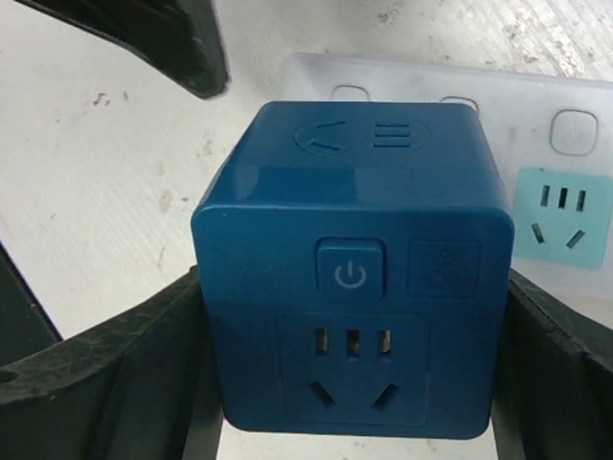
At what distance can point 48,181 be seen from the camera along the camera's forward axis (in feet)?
1.065

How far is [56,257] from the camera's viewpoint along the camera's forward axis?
0.333m

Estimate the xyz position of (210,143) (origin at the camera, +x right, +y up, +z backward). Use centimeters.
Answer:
(-4.6, 4.2, -28.2)

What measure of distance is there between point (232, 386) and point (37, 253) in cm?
25.3

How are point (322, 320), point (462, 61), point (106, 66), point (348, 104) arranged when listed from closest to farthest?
point (322, 320)
point (348, 104)
point (462, 61)
point (106, 66)

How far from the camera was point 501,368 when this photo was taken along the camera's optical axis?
0.119 meters

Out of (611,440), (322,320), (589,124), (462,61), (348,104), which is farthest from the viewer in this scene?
(462,61)

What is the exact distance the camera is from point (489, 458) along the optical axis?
0.260 metres

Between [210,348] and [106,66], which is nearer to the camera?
[210,348]

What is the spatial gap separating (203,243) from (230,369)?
30 mm

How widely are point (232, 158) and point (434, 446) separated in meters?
0.203

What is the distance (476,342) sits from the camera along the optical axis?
4.29 inches

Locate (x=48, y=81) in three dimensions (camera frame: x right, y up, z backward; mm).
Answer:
(-134, 78, -311)

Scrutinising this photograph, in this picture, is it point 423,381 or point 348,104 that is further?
point 348,104

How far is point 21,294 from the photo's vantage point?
1.139ft

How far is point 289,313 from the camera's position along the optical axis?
0.366ft

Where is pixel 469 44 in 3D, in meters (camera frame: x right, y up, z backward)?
(0.067, 0.077, -0.227)

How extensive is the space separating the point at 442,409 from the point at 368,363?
0.020 meters

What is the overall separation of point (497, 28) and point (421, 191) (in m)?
0.151

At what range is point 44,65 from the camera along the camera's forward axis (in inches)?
12.20

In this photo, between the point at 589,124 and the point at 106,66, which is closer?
the point at 589,124

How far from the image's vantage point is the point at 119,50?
29.1 centimetres

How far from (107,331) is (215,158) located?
19.0 centimetres
